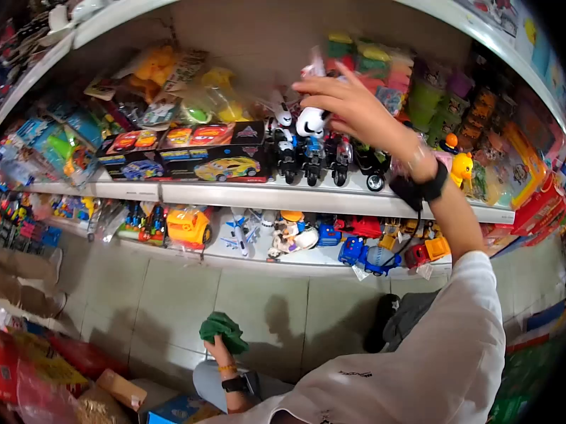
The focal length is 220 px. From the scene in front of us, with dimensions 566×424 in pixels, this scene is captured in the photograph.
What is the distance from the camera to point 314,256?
78.6 centimetres

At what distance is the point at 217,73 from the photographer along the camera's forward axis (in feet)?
1.412

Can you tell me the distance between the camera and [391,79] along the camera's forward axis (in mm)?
359

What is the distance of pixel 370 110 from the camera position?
0.237 meters

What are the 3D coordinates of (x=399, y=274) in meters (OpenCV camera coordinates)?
(0.592, 0.314, 0.949)

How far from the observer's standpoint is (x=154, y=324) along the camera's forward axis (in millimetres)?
780

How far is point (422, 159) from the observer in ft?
0.786

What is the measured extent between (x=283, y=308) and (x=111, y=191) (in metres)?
0.785

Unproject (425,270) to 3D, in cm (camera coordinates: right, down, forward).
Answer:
(60.0, 24.4, 74.0)

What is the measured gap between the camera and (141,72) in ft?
1.115

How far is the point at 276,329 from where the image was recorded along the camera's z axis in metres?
0.812

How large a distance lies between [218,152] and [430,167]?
364mm

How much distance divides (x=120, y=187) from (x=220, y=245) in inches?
17.11

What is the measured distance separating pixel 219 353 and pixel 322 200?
0.450 m

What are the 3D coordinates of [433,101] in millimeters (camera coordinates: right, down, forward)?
(444, -307, 450)

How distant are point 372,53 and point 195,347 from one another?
116.5 cm

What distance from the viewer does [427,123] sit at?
519 millimetres
